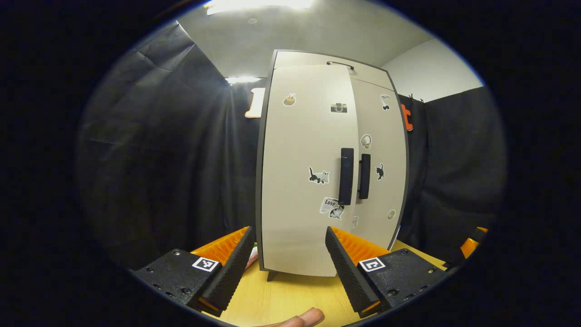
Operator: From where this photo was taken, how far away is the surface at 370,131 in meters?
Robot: 0.474 metres.
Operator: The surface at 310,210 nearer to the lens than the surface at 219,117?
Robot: Yes.
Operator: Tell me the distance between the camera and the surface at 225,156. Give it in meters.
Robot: 0.885 metres.
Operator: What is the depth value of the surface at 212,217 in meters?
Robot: 0.729 metres.
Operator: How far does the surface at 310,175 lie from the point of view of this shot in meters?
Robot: 0.366 metres.
